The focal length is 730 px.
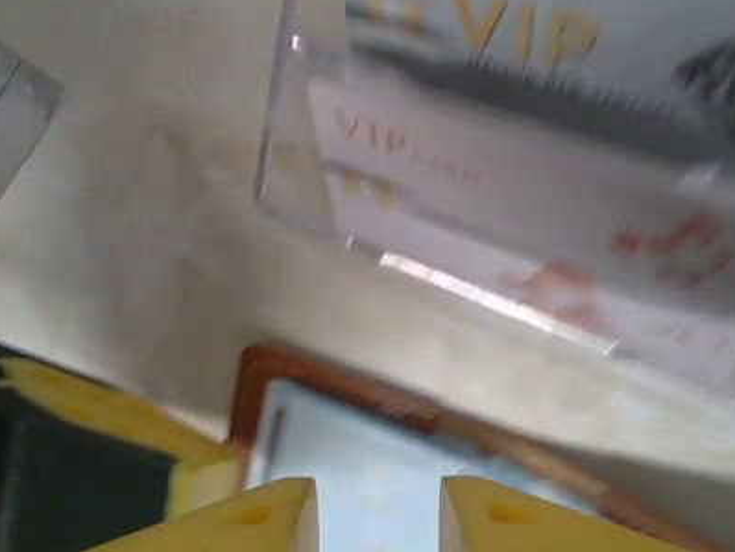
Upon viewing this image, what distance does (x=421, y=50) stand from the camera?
0.449 ft

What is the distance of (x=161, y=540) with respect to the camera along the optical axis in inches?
2.95

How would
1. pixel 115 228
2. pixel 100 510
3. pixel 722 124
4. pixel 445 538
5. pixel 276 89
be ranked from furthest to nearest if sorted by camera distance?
pixel 115 228, pixel 276 89, pixel 100 510, pixel 722 124, pixel 445 538

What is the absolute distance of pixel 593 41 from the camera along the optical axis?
12.0 cm

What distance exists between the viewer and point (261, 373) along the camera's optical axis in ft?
0.67

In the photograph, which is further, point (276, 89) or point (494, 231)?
point (276, 89)

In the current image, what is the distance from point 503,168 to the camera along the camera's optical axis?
5.28 inches

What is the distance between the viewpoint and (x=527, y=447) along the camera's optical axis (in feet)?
0.59

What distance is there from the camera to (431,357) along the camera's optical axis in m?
0.19

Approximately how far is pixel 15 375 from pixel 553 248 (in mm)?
118

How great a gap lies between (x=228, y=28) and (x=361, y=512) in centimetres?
13.4

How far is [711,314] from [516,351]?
0.165ft

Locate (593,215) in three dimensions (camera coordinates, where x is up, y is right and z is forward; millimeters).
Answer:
(11, 41, 131)

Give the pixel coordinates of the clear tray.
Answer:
[292, 63]

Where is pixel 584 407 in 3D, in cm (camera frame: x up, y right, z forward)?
(-3.1, 5.1, 17.2)

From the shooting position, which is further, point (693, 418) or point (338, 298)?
point (338, 298)

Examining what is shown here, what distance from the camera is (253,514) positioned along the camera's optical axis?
0.267 feet

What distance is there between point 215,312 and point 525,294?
9.3cm
